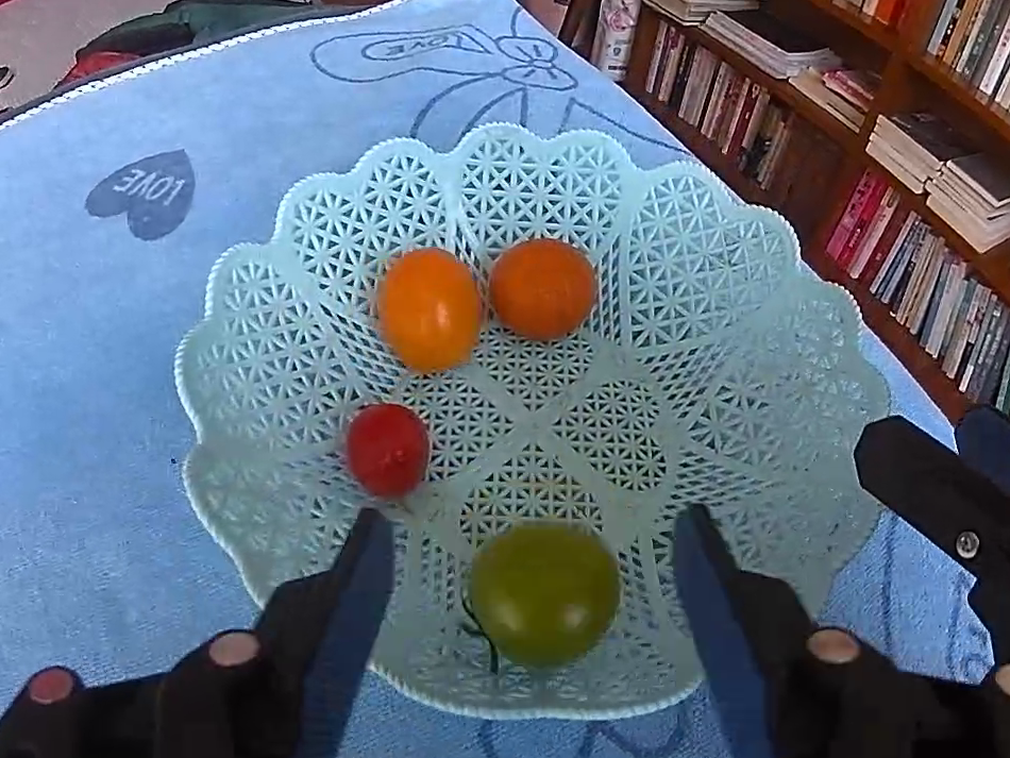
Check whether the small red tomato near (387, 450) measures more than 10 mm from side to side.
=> yes
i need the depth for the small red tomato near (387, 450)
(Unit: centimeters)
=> around 19.4 cm
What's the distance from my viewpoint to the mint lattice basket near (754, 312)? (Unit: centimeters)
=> around 23.7 cm
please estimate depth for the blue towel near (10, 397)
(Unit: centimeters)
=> around 20.8 cm
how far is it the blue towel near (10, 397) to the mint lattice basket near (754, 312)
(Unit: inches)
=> around 12.0 in
